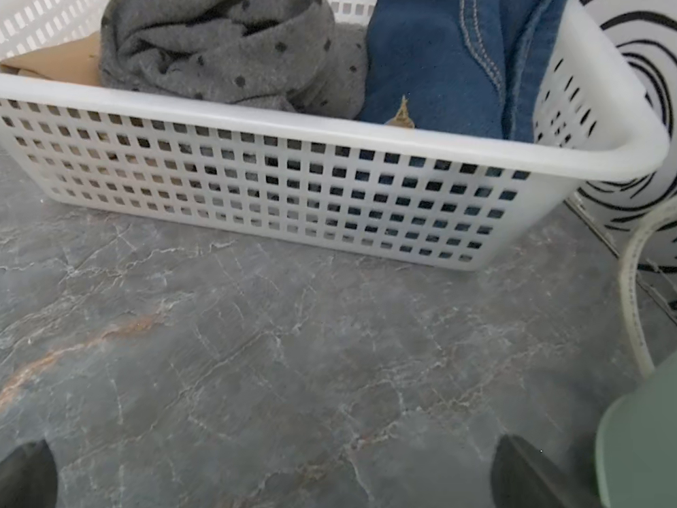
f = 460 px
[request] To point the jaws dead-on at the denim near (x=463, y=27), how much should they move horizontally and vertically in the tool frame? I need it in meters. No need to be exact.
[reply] right by 0.09 / up by 0.06
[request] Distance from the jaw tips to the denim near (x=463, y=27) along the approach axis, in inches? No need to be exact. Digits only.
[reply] 7
